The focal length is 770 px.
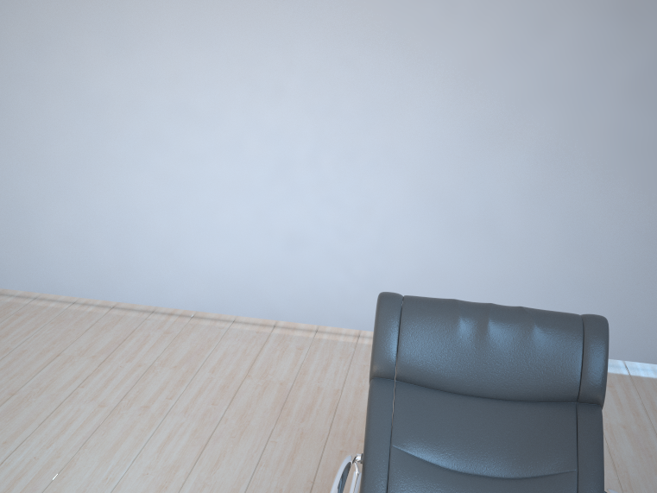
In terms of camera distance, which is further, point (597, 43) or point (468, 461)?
point (597, 43)

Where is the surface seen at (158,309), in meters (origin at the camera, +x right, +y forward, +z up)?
(-1.02, 4.59, -0.38)

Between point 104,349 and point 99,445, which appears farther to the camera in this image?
point 104,349

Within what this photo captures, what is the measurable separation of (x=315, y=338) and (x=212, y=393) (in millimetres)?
837

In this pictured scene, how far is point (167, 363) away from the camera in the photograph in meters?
3.99

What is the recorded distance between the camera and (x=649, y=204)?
155 inches

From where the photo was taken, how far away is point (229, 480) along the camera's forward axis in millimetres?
3072

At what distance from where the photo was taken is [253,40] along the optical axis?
158 inches

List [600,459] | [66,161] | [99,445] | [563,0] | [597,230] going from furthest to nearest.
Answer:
[66,161] > [597,230] > [563,0] > [99,445] > [600,459]

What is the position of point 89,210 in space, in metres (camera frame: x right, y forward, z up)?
(-1.39, 4.47, 0.21)

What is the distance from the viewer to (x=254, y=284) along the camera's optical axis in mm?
4439

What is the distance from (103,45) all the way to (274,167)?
113cm

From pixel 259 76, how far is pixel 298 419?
70.7 inches

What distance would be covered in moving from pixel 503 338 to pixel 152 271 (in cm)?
266

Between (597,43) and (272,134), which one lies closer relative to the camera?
(597,43)

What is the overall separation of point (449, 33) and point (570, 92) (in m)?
0.68

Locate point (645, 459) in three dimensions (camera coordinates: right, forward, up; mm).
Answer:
(1401, 3359, -943)

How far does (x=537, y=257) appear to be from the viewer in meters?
4.11

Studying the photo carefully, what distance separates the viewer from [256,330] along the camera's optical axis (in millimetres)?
4438

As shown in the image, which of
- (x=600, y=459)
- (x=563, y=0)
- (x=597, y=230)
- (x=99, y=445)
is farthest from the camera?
(x=597, y=230)

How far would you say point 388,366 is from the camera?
239 centimetres

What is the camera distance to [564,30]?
148 inches

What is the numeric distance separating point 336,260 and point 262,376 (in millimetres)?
808
